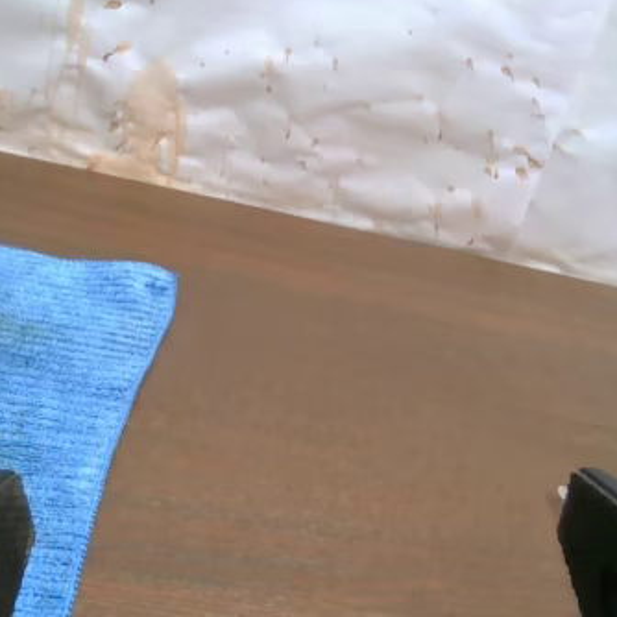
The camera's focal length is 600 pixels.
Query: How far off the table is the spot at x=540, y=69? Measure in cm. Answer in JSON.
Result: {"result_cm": 18.5}
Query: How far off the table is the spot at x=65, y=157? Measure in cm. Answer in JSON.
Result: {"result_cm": 0.0}
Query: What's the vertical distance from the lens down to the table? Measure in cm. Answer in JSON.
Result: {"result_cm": 24.5}
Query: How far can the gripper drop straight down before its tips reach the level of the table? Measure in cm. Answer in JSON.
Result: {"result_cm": 16.6}
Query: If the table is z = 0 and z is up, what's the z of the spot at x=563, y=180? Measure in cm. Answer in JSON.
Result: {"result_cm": 9.3}
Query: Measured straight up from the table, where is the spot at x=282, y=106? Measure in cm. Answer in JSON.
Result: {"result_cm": 9.8}
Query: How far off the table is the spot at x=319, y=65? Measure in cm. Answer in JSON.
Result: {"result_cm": 14.2}
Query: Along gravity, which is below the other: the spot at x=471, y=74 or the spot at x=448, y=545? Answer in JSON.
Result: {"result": "spot at x=448, y=545"}
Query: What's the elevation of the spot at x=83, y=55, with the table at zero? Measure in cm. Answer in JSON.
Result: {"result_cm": 10.1}
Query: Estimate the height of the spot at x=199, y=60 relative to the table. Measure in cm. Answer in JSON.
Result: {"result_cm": 12.1}
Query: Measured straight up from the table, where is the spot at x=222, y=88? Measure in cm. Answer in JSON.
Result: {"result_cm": 10.1}
